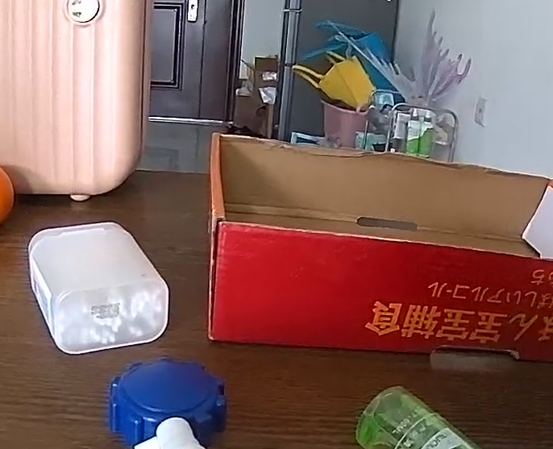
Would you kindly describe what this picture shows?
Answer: A dark wooden table holds an open red cardboard box, a translucent white container, a blue ridged object and a clear green container, with a pink ribbed case and a dark door behind.
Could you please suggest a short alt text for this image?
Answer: An open red box and several plastic items on a dark wooden table.
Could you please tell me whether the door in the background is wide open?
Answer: No, it looks closed.
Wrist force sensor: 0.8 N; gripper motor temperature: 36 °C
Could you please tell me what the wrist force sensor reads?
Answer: 0.8 N
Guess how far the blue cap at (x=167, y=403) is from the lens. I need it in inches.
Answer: 9.6 inches.
